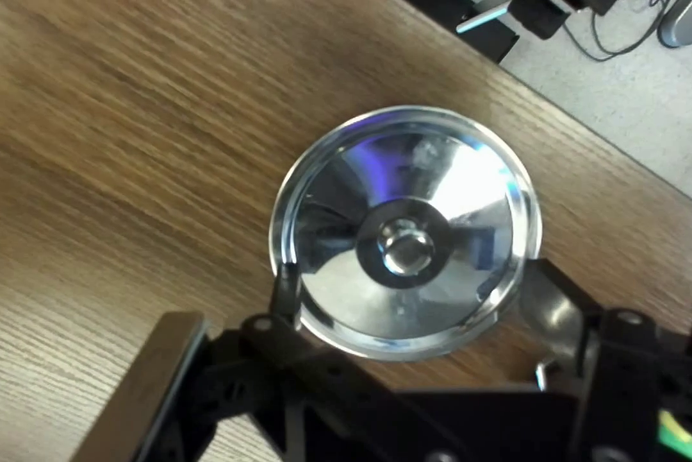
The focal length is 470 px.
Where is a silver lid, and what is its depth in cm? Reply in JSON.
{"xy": [403, 308], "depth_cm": 17.4}
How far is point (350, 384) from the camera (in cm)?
8.8
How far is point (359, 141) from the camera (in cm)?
15.8
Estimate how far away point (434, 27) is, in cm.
15.1
